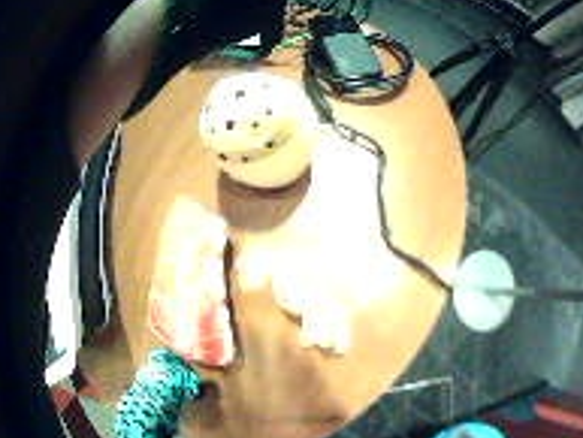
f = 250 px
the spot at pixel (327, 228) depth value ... 28 cm
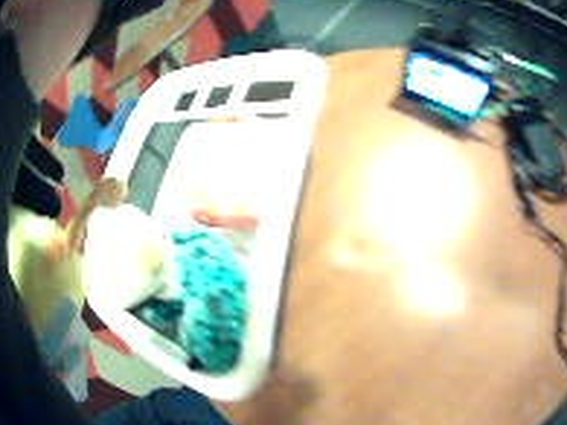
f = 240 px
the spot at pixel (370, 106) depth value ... 31 cm
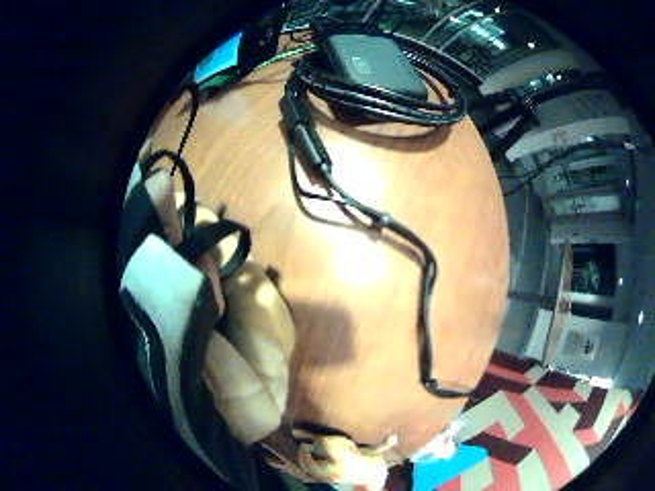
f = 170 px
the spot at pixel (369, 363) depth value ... 9 cm
